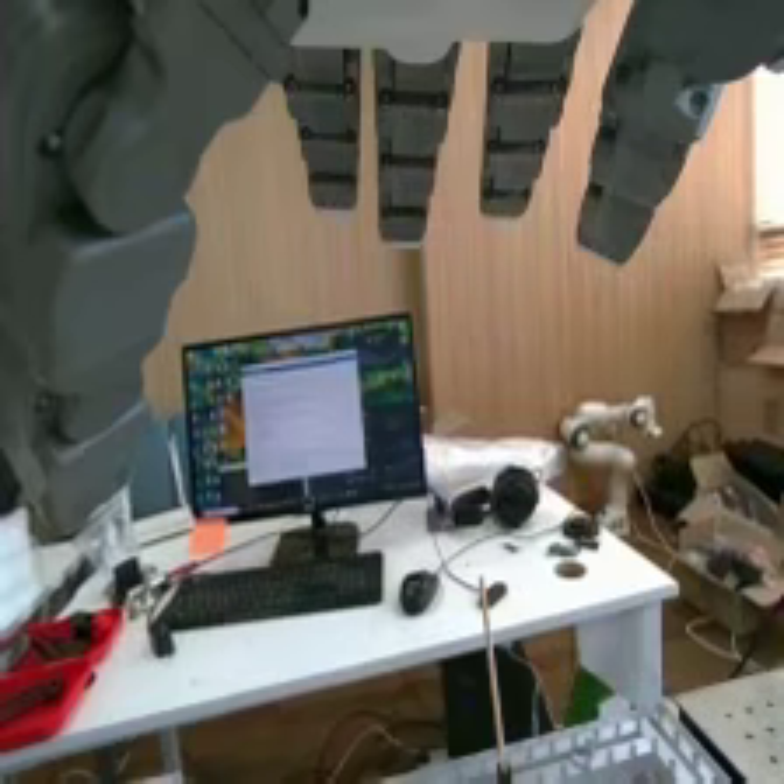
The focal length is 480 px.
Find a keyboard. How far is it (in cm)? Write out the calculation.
Position in the image: (358, 582)
Edges: (167, 605), (379, 579)
Size in pixels = sqrt((379 - 167)**2 + (605 - 579)**2) = 214 px
Physical size ~ 42.7 cm
Depth = focal length * physical size / size in pixels = 480 * 42.7 / 214 = 95.8 cm
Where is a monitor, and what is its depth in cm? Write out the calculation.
Position in the image: (313, 421)
Edges: (191, 433), (417, 414)
Size in pixels = sqrt((417 - 191)**2 + (433 - 414)**2) = 227 px
Physical size ~ 52.6 cm
Depth = focal length * physical size / size in pixels = 480 * 52.6 / 227 = 111.2 cm
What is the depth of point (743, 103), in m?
3.027
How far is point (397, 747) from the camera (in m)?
1.612
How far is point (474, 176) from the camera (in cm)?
270.0
